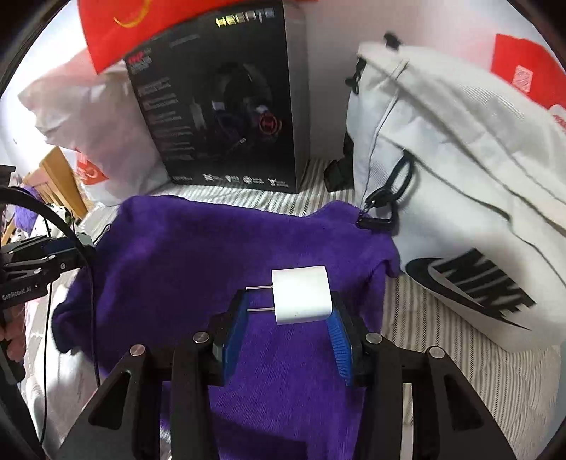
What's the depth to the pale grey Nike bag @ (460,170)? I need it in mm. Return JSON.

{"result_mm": 107}

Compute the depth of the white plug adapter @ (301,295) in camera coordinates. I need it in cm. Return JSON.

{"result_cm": 10.1}

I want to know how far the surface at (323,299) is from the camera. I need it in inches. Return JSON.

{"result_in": 3.9}

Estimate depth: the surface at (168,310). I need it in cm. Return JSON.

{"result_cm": 18.6}

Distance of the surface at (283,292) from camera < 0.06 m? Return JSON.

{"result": false}

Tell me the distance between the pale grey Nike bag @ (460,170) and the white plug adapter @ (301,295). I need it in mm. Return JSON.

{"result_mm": 133}

